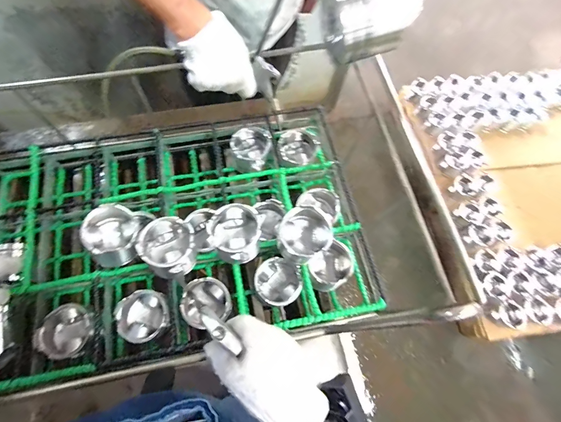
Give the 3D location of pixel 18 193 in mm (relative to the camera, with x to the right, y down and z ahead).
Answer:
(-673, -46, 714)

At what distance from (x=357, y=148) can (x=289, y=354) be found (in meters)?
1.389

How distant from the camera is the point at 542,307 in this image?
1.165 m

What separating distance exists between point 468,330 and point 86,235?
1.447 m

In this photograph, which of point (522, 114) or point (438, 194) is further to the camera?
point (522, 114)

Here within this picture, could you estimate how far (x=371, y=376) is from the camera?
1257 millimetres

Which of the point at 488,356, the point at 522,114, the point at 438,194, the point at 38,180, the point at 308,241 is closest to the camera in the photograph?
the point at 438,194

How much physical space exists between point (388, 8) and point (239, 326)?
0.408 meters

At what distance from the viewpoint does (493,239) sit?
1.234m

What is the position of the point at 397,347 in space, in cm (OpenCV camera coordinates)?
(48.3, 57.0, 127.3)

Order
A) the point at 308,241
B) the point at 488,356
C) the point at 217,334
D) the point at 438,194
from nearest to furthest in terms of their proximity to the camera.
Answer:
the point at 217,334
the point at 438,194
the point at 308,241
the point at 488,356

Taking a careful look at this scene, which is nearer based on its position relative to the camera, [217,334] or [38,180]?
[217,334]

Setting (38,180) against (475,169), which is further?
(475,169)

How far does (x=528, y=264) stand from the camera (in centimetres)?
122.0

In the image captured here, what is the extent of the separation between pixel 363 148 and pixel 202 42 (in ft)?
4.110

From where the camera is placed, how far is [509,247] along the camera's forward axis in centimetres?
123.0

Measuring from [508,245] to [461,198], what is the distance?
0.810ft

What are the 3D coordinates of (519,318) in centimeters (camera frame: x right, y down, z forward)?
(87.5, 39.6, 115.1)

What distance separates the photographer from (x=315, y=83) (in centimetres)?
137.7

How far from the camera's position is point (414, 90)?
4.898ft

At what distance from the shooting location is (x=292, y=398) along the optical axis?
28.6 cm

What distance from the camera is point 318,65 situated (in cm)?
129.8

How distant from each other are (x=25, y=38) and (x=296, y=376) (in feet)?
4.144
